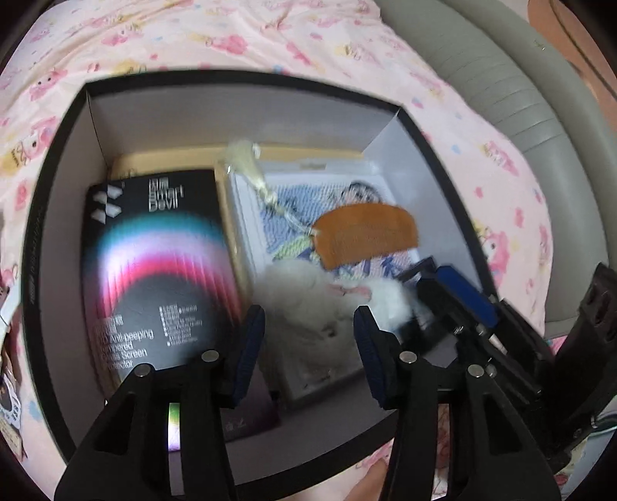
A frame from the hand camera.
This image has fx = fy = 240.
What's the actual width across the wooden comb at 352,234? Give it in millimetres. About 48 mm.
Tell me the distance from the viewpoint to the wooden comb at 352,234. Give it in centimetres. I'd say 18.9 cm.
